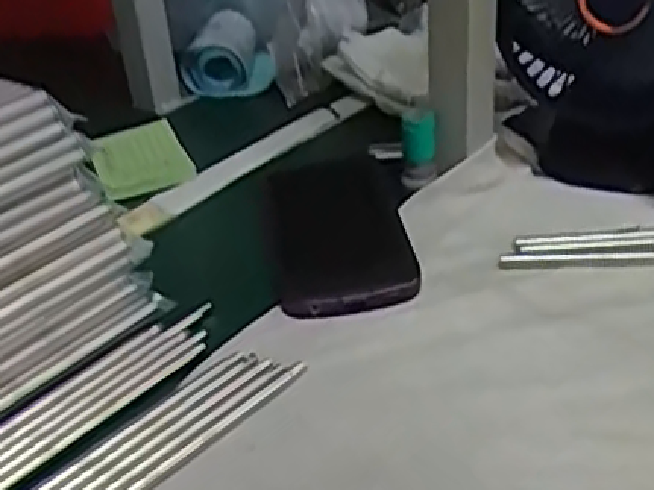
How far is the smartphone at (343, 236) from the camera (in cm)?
56.6
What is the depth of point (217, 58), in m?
0.774
